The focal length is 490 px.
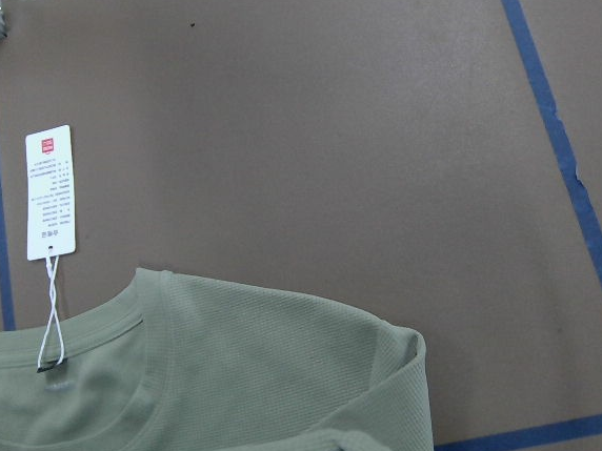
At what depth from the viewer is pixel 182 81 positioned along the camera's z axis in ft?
1.178

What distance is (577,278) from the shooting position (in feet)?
0.895

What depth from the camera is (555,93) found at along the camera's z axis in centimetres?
29.2

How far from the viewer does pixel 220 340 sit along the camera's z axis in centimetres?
31.7

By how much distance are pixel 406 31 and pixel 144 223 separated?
0.734ft

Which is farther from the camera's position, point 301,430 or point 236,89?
point 236,89

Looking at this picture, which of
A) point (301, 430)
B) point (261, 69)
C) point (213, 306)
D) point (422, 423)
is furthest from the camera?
point (261, 69)

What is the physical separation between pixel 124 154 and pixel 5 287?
133mm

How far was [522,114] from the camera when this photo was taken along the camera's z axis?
295mm

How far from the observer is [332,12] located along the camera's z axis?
338 mm

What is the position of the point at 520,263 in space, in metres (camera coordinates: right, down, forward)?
(0.129, 0.022, 0.282)

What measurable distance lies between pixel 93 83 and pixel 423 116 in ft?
0.825

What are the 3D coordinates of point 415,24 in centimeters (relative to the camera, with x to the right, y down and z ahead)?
(7.6, -13.4, 32.1)

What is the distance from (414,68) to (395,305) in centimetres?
15.4

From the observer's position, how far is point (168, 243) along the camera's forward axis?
340mm

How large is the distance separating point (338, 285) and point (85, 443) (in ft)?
0.653

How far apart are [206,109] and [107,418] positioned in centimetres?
22.1

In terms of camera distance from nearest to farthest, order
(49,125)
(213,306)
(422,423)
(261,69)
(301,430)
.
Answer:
(422,423) → (301,430) → (213,306) → (261,69) → (49,125)

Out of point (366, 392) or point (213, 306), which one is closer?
point (366, 392)

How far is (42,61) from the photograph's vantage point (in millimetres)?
393

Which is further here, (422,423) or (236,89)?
(236,89)

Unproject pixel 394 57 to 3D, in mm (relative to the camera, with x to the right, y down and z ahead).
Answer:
(62, -112, 321)

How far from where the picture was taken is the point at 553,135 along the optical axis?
0.945 feet
